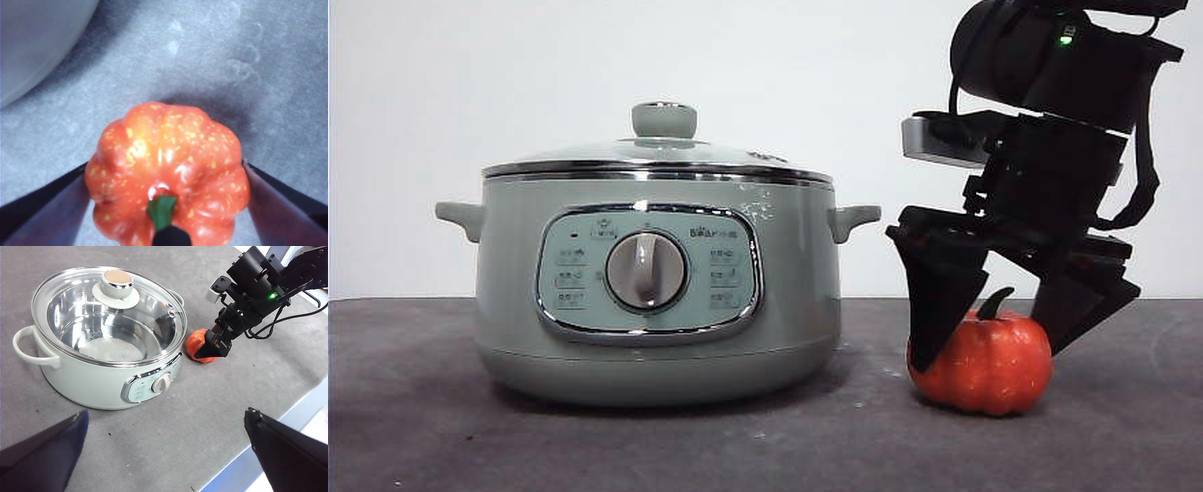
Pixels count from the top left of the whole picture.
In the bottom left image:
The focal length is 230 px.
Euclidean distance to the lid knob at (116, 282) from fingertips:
25.9 centimeters
